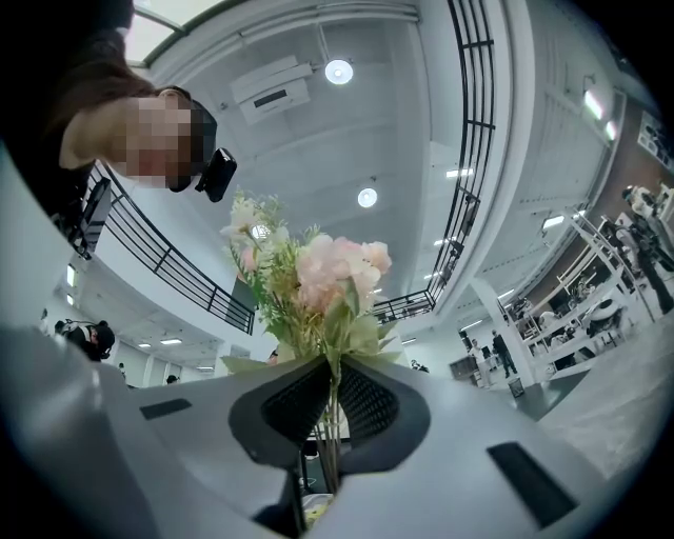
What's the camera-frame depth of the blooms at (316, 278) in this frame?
0.1 meters.
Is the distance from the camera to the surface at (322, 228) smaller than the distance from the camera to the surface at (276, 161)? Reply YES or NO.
NO.
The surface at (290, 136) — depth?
3.0 meters.
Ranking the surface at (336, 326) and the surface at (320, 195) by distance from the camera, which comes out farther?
The surface at (320, 195).
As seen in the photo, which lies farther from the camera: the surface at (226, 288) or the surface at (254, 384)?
The surface at (226, 288).
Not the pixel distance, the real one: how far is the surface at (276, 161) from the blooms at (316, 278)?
4.6 meters.
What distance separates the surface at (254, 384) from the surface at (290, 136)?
4.5 meters.
